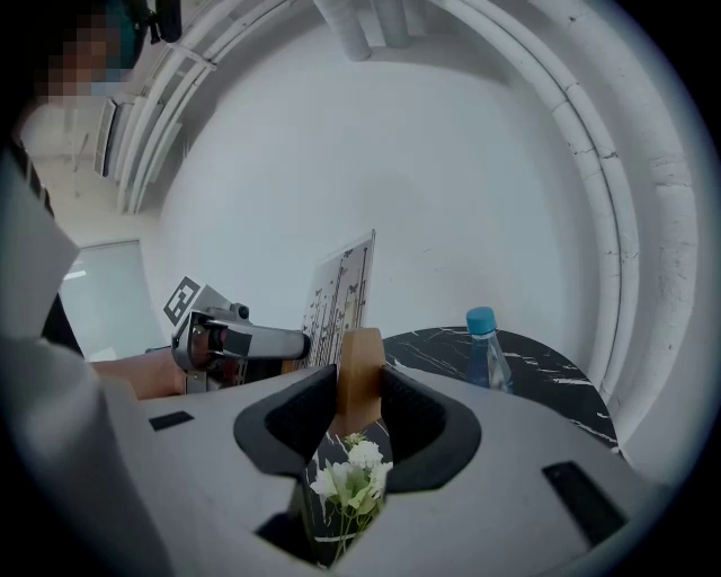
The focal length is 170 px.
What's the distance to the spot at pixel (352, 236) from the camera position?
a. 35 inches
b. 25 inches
b. 25 inches
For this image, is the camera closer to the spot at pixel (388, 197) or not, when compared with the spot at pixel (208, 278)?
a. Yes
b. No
a. Yes
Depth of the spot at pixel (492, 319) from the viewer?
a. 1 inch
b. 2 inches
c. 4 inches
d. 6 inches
d. 6 inches
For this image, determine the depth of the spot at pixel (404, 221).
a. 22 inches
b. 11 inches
a. 22 inches
